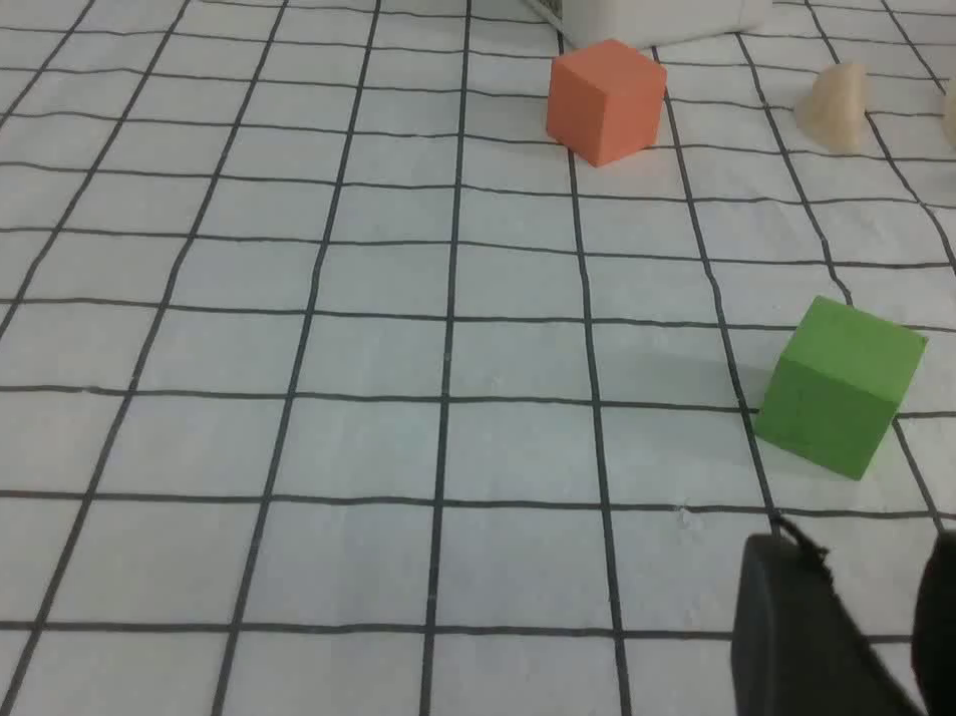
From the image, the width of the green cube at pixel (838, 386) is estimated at 3.5 centimetres.
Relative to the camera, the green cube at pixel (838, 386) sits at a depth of 25.8 centimetres.
